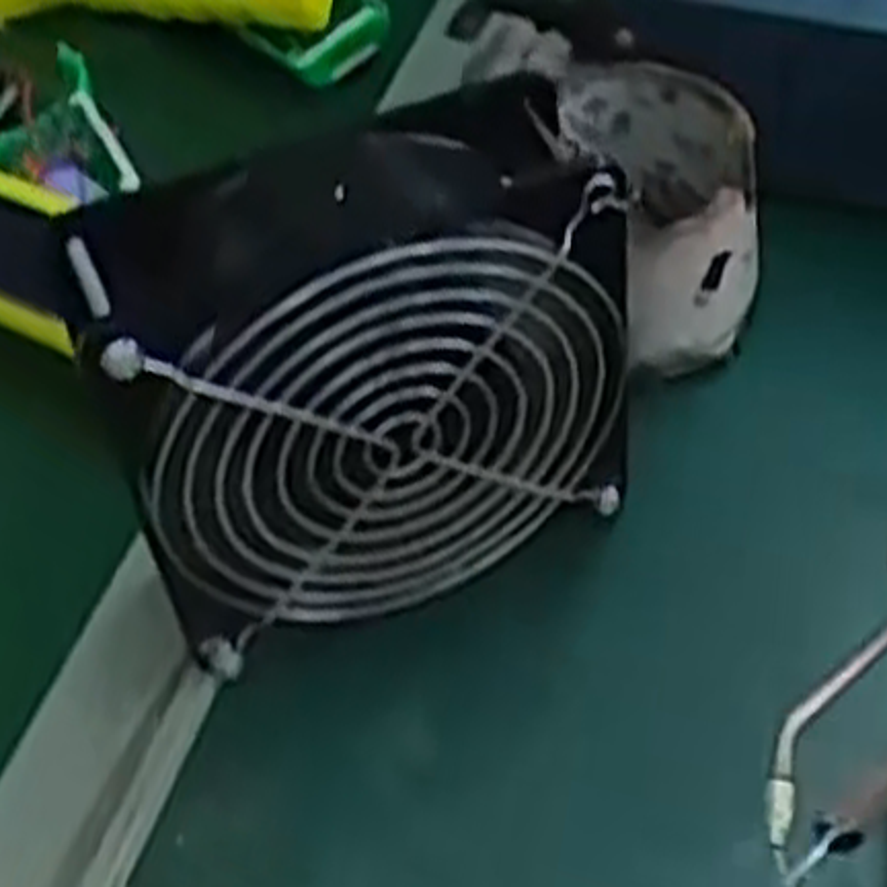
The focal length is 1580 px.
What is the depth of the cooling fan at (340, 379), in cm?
36.7
